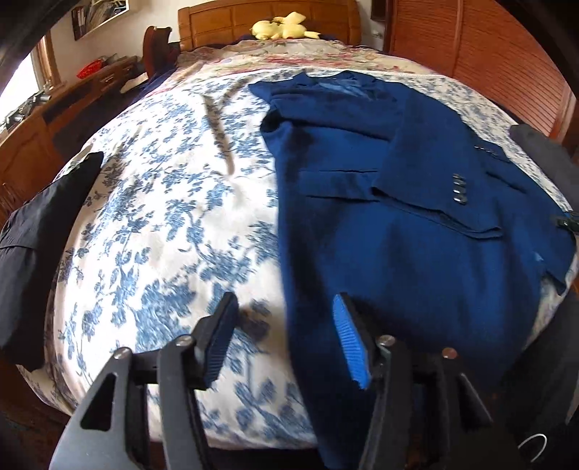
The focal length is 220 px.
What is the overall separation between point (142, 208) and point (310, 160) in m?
0.188

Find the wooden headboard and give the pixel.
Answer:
(267, 17)

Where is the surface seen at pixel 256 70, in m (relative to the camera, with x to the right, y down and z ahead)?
(-0.111, -0.607, 0.620)

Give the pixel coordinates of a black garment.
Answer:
[39,230]

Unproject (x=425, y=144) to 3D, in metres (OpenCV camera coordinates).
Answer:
(0.196, -0.137, 0.250)

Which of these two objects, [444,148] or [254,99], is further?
[254,99]

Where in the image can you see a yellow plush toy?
(282, 29)

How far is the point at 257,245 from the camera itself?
15.8cm

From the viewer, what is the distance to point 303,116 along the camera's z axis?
27.6 cm

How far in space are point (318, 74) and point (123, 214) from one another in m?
0.651

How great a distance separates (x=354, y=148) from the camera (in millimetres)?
241

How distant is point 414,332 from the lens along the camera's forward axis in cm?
10.9

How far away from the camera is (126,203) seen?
20.8 cm

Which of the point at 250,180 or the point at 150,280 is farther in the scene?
the point at 250,180

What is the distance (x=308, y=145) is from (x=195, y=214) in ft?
0.493

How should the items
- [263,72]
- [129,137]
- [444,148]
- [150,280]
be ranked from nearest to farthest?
[150,280] → [444,148] → [129,137] → [263,72]

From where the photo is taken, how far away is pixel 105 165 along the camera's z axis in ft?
0.894

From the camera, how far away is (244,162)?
0.251 metres

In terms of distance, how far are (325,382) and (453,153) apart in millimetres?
320

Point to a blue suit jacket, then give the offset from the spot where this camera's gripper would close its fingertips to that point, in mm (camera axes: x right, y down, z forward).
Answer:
[409,230], offset (97, -42, 27)

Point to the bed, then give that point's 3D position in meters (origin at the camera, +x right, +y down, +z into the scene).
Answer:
(174, 224), at (-0.101, -0.014, 0.180)

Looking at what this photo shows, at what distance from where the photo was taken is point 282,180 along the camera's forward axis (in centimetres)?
18.8
